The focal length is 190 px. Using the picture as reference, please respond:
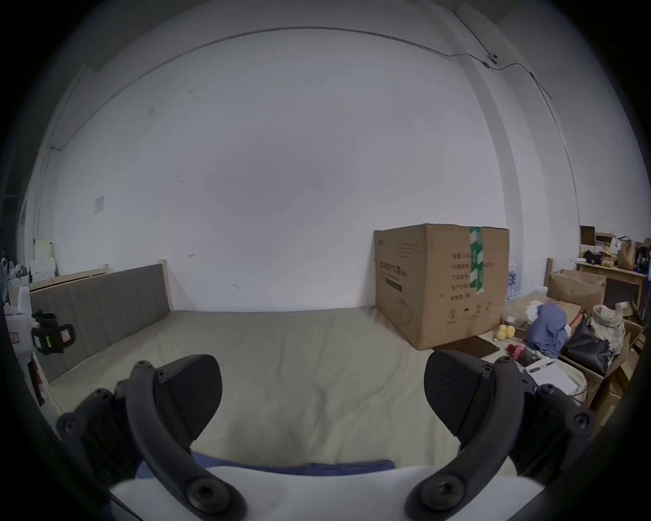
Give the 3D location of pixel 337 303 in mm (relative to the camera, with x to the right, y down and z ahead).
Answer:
(76, 275, 1241)

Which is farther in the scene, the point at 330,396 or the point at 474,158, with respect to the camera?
the point at 474,158

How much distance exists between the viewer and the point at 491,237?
635 millimetres

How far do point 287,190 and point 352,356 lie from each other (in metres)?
0.992

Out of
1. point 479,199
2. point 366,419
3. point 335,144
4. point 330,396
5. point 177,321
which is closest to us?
point 366,419

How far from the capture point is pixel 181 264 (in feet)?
3.688

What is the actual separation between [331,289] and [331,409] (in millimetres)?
846

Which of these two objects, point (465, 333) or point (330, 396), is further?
point (465, 333)

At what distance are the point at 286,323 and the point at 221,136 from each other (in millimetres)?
1334

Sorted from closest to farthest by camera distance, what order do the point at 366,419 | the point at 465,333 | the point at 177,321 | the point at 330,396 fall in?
the point at 366,419 < the point at 330,396 < the point at 465,333 < the point at 177,321

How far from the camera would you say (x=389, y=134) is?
1.145 metres

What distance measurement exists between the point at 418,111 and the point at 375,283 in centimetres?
142.2

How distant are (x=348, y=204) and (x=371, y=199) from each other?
155 mm

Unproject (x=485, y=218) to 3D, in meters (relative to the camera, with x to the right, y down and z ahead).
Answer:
(1.415, -0.378, 1.294)

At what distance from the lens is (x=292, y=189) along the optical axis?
1145mm

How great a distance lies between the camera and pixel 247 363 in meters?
0.615

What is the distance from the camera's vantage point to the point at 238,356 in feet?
2.143

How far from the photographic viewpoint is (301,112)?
1085 mm

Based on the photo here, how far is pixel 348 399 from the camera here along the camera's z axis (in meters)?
0.446

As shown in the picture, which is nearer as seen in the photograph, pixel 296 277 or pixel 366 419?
pixel 366 419

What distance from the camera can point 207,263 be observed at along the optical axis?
1.144m

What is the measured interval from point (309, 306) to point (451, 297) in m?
0.850

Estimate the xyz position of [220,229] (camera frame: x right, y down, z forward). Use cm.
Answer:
(-68.4, -20.8, 113.2)
